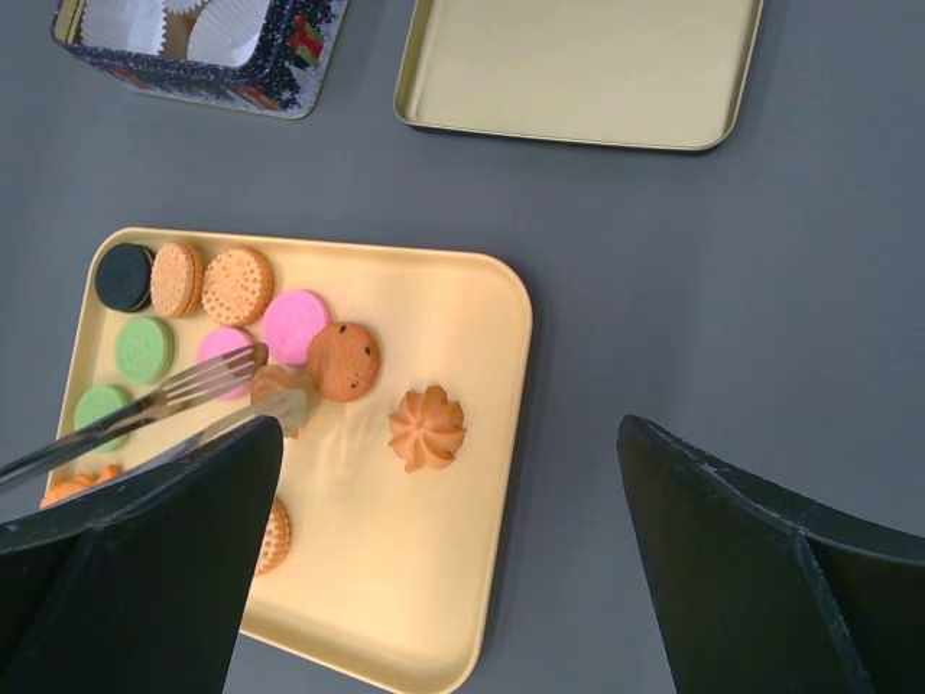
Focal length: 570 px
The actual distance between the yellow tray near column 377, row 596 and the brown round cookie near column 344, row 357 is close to 12.7 centimetres.
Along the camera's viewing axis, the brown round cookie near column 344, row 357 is 30.5 centimetres out.
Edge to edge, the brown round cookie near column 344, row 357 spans 4.0 centimetres.
